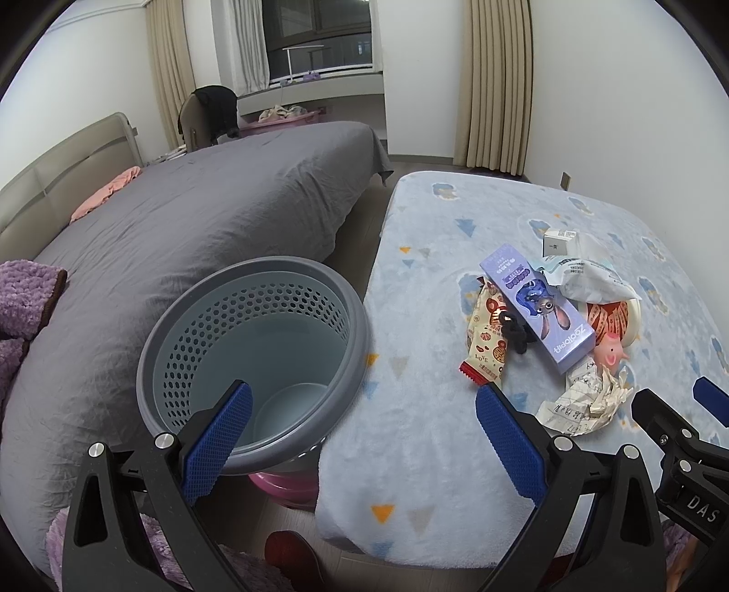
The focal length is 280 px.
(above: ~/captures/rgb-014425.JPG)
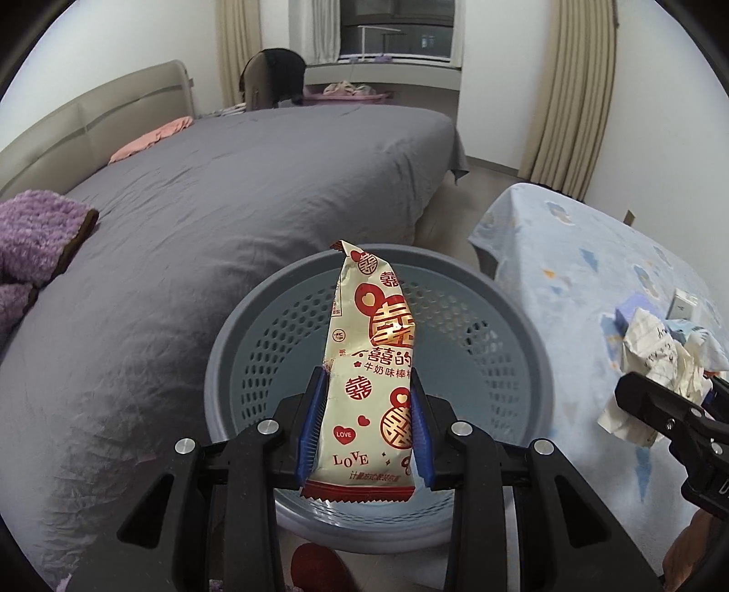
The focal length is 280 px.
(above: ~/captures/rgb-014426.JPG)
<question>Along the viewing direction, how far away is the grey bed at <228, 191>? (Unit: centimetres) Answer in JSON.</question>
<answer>{"value_cm": 37.3}</answer>
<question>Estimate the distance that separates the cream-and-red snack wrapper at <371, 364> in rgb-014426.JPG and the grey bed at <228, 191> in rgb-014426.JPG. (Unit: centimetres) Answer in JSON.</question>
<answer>{"value_cm": 39.5}</answer>
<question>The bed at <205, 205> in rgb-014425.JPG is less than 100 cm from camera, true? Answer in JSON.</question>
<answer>{"value": true}</answer>
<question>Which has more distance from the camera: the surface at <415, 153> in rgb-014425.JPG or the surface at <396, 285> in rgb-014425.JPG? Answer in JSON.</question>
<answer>{"value": "surface at <415, 153> in rgb-014425.JPG"}</answer>
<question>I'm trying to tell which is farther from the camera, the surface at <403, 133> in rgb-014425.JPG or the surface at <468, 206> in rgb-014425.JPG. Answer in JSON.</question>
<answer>{"value": "surface at <403, 133> in rgb-014425.JPG"}</answer>
